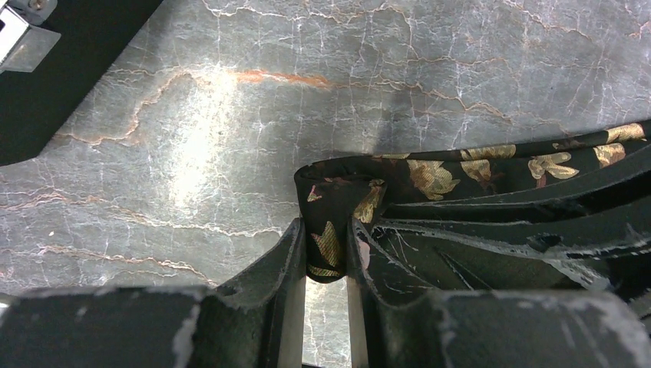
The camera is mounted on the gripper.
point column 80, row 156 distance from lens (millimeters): 163
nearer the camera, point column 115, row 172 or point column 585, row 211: point column 585, row 211
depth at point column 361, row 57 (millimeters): 173
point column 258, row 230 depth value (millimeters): 187
